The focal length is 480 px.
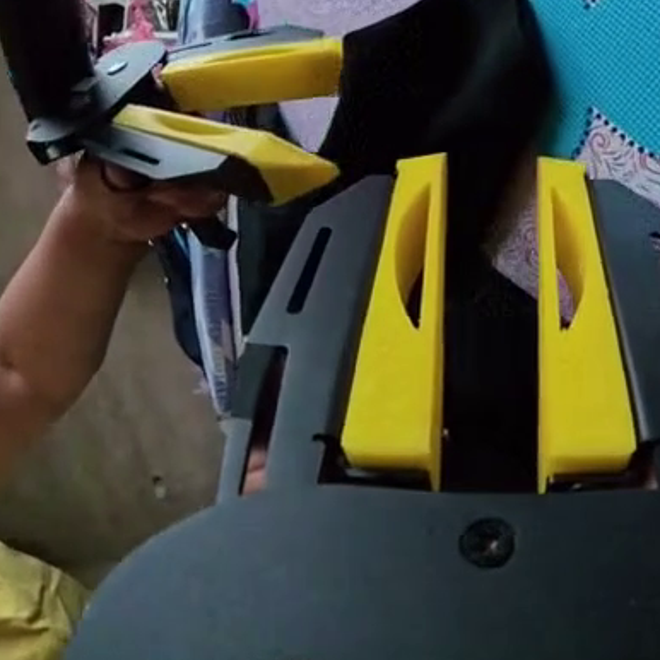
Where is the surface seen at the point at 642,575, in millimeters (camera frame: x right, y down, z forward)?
(31, 30, 45)

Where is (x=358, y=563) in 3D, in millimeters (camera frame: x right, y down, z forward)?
(2, 27, 55)

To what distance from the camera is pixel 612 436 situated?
0.06 meters

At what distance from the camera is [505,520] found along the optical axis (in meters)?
0.05

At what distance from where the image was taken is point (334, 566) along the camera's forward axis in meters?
0.06

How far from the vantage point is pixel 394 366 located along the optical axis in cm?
7.6

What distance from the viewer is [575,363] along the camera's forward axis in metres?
0.07

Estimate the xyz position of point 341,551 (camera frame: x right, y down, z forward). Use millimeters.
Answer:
(0, 26, 56)

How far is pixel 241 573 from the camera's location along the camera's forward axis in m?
0.06

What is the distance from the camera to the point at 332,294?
0.09 meters

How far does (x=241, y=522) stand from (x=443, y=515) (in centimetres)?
2.4

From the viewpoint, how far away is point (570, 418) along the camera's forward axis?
65 millimetres

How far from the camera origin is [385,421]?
0.235 ft
